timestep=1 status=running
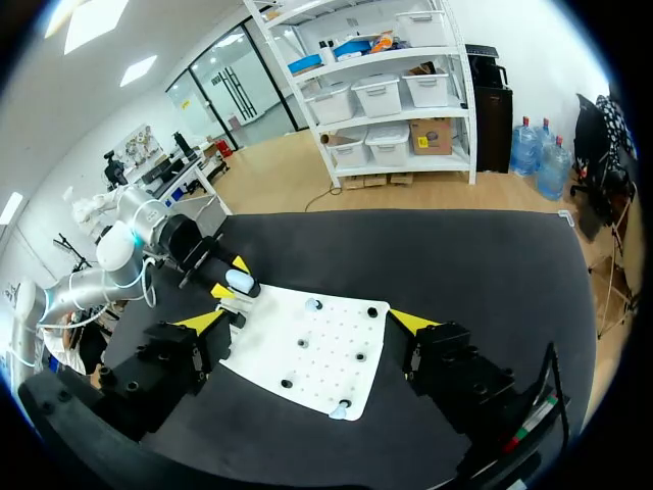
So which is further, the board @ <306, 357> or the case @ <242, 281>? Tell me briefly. The case.
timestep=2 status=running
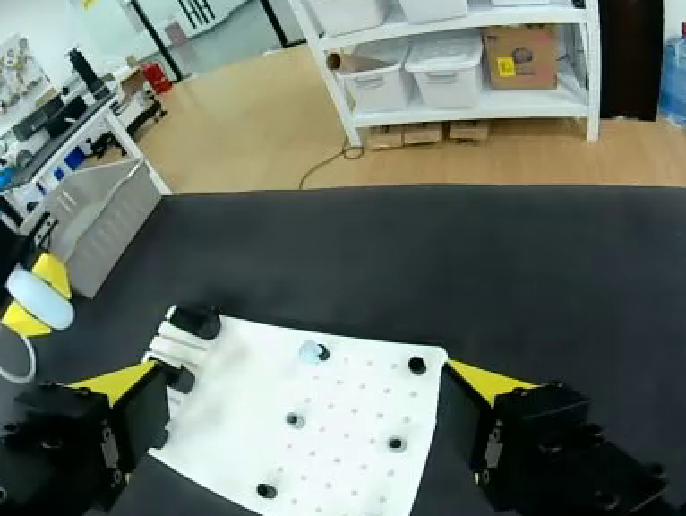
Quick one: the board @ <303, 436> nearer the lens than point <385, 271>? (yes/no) Yes
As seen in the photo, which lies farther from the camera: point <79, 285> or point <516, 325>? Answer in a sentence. I think point <79, 285>.
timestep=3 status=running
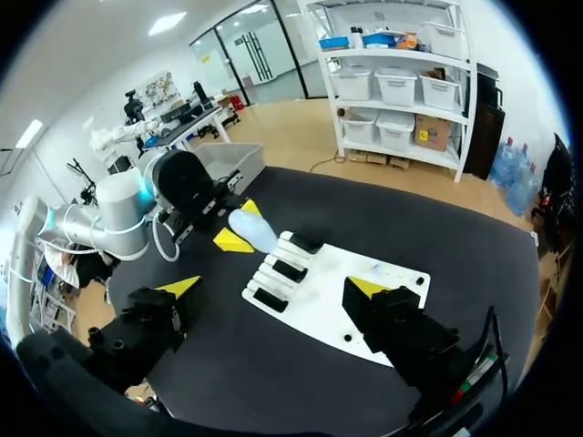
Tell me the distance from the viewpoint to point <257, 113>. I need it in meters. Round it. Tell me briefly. Maybe 3.41 meters.
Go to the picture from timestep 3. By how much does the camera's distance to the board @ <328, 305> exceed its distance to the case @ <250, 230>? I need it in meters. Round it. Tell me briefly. About 0.09 meters further away.
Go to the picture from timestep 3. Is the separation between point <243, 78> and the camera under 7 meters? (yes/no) Yes
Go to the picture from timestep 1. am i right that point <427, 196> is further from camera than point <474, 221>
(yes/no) Yes
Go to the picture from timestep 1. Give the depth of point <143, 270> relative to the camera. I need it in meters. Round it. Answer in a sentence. I'd say 0.36 meters.
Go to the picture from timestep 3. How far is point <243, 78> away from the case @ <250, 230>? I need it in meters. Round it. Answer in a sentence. They're about 4.62 meters apart.
